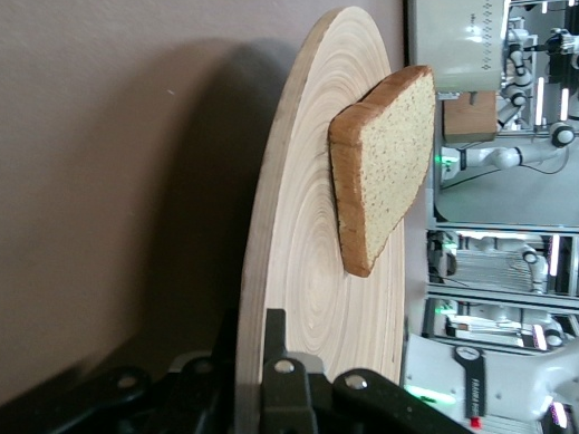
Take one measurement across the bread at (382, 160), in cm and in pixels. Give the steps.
Physical size ≈ 11.4 cm
Edges: (382, 82), (382, 250)
Apparent size = 250 - 82 = 168 px
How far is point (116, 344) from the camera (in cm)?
12.6
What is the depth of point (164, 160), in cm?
14.7
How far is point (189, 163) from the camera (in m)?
0.160
